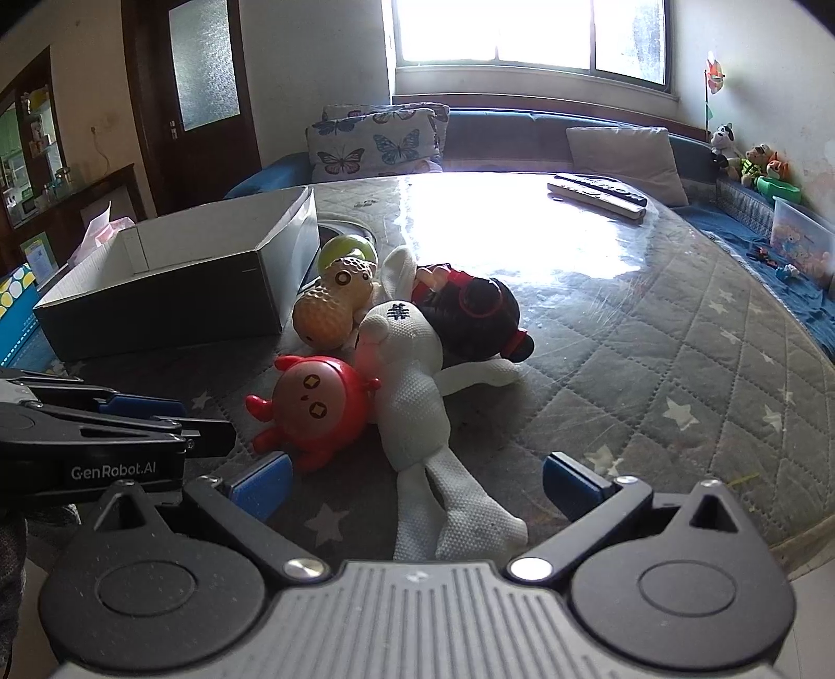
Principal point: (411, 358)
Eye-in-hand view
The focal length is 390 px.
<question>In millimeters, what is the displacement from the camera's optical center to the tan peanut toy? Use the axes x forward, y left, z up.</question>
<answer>(239, 56, 33)</answer>
